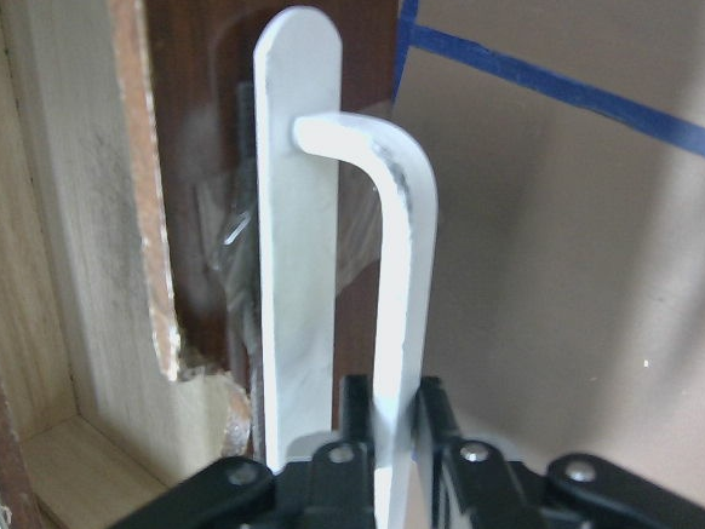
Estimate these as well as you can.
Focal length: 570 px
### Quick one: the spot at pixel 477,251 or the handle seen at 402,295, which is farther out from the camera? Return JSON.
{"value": "spot at pixel 477,251"}

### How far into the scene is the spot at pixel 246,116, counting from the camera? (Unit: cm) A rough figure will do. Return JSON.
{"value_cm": 12}

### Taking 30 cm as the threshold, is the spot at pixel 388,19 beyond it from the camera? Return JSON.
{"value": false}

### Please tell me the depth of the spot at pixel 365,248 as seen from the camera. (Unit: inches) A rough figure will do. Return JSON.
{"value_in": 6}

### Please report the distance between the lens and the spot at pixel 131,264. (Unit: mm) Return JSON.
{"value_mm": 370}

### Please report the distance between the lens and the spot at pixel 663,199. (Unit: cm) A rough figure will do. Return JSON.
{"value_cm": 22}

